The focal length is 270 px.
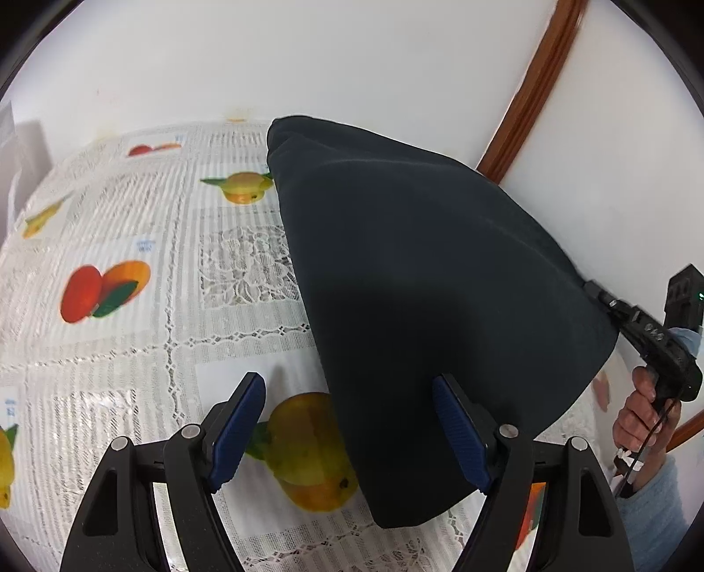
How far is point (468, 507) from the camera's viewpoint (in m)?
0.120

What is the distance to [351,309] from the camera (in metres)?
0.126

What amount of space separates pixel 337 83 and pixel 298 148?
27.8 centimetres

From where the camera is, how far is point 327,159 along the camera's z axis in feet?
0.617

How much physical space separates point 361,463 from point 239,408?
0.180 feet

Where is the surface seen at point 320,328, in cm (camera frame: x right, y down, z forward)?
(-1.3, 1.2, 12.7)

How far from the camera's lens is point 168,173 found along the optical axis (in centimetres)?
23.0

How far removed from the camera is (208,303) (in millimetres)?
158

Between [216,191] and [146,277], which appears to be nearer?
[146,277]

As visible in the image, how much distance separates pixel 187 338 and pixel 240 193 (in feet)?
0.525

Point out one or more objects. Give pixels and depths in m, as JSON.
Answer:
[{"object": "dark navy garment", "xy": [418, 286], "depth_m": 0.135}, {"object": "fruit-print tablecloth", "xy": [132, 352], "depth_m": 0.122}]

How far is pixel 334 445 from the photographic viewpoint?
0.425 ft

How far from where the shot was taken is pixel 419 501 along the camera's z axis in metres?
0.090

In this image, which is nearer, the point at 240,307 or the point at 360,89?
the point at 240,307

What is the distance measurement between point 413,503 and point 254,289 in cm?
15.6

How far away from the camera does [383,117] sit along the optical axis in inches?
17.41

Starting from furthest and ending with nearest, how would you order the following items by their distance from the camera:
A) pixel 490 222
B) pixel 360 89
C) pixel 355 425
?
pixel 360 89 > pixel 490 222 > pixel 355 425

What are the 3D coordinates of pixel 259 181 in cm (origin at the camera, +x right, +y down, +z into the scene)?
(-9.4, -12.9, 25.7)
